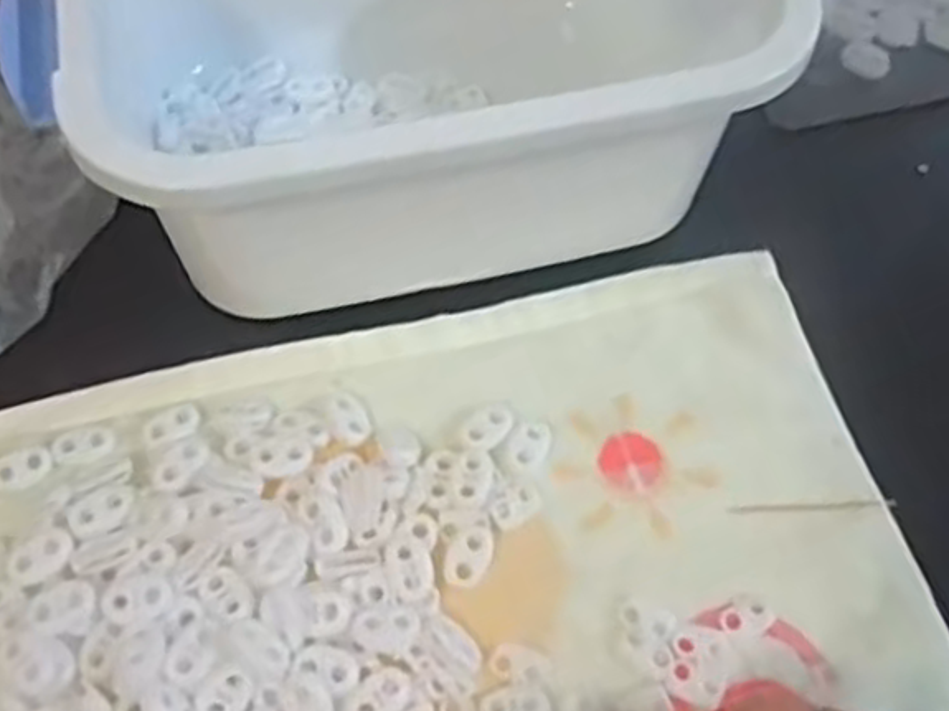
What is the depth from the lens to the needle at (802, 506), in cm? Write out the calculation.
Edge pixels: (728, 509), (897, 503)
Physical size parallel to the image plane ≈ 6.0 cm
Size in pixels = √((897 − 728)² + (509 − 503)²) = 169 px
Focal length ≈ 1080 px
Distance = focal length × physical size ÷ size in pixels = 1080 × 6.0 ÷ 169 = 38.3 cm
